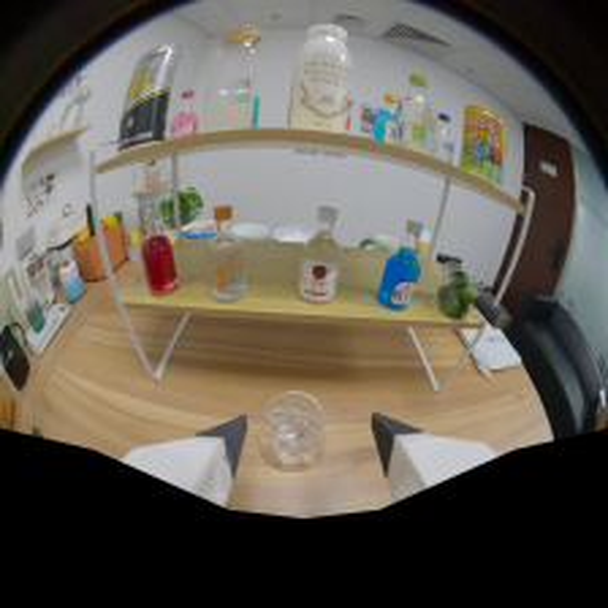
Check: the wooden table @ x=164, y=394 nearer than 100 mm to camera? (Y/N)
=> N
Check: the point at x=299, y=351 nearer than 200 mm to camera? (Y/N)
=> N
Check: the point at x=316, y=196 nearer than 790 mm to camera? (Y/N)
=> N
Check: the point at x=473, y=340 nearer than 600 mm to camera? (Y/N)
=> Y
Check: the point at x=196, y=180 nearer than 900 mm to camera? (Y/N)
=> N
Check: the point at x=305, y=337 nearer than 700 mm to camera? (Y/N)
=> Y
